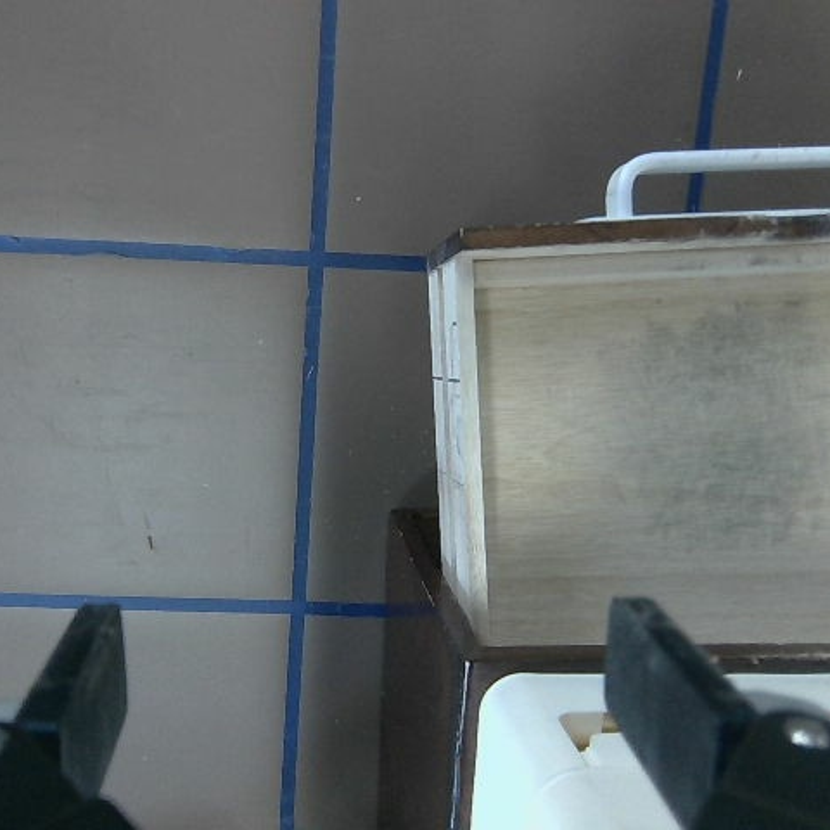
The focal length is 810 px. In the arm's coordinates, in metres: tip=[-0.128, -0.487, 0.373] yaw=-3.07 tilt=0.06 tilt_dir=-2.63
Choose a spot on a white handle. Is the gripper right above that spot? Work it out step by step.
White handle: at (761, 156)
Going straight down, the gripper lands at: (307, 370)
Offset right in the picture ~ 0.209 m
Offset up in the picture ~ 0.113 m
Picture right, in the arm's axes = (cos(yaw), sin(yaw)) = (cos(-3.07), sin(-3.07)) = (-0.997, -0.072)
Picture up, in the arm's axes = (-sin(yaw), cos(yaw)) = (0.072, -0.997)
Move = offset right * picture right + offset up * picture up = 0.209 * (-0.997, -0.072) + 0.113 * (0.072, -0.997) = (-0.200, -0.128) m
Goal = tip + move = (-0.128, -0.487) + (-0.200, -0.128) = (-0.328, -0.615) m
Distance to move = sqrt((-0.200)**2 + (-0.128)**2) = 0.237 m
Lined up (within 0.02 m)? 0.237 >= 0.02, so no
